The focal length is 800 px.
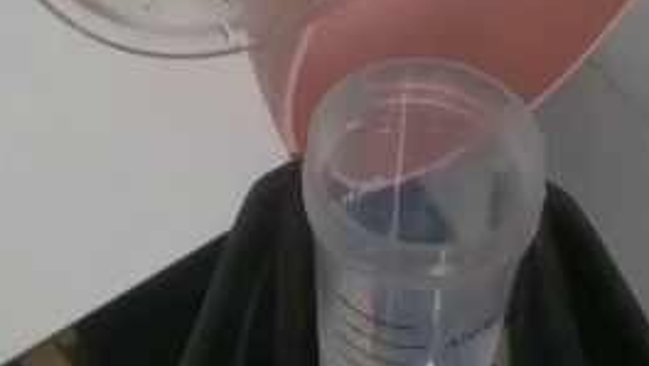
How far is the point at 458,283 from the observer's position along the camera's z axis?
0.342 feet

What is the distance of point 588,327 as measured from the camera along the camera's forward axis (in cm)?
9.1

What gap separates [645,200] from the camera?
473mm

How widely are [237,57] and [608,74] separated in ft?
0.771

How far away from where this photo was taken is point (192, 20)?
10.99 inches

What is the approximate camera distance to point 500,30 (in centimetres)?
30.5

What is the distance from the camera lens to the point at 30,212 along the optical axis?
12.06 inches

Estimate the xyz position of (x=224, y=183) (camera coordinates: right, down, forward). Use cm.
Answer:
(-4.6, 0.0, 37.0)

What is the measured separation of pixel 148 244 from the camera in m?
0.373

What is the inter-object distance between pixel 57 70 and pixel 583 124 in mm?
335

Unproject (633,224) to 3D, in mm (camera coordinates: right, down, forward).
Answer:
(195, 27, 498)

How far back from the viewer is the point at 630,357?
0.282 ft

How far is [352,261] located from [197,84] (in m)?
0.213

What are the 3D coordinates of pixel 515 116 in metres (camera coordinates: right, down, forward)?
(0.027, -0.009, 0.113)

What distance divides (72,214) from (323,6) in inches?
6.93

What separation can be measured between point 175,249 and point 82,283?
4.8 centimetres

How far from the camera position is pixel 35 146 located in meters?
0.281
